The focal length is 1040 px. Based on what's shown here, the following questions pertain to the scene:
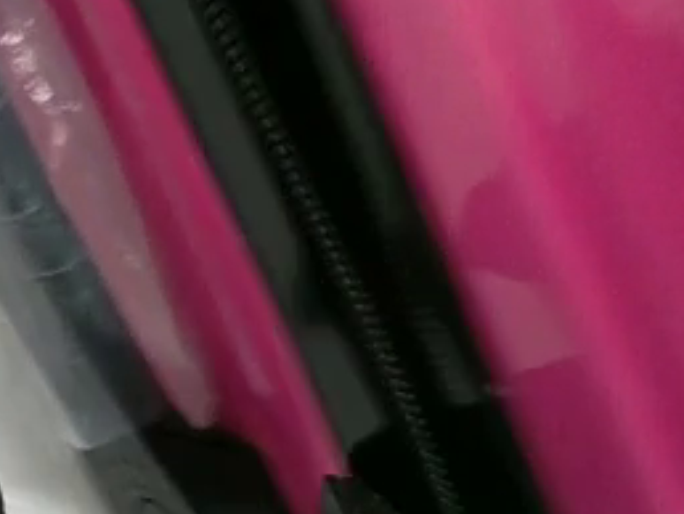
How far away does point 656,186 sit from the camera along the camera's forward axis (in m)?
0.135

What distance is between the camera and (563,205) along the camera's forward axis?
143 mm

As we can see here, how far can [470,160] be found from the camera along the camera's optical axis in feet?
0.486

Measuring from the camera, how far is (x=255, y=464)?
0.164 meters

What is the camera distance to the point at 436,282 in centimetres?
15.9

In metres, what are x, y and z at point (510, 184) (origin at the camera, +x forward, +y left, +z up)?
(0.146, -0.022, 0.009)

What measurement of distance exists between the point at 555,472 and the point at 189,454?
0.189 feet

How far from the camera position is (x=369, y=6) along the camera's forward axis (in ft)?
0.485

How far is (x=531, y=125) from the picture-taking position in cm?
14.1

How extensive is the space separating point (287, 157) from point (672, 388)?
0.203 ft

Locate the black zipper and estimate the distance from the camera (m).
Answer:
(308,234), 0.155 m

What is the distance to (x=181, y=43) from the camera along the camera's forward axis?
0.150 meters

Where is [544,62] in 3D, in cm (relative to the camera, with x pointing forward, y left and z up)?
(13.7, -2.5, 2.4)

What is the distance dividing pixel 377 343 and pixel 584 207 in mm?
36
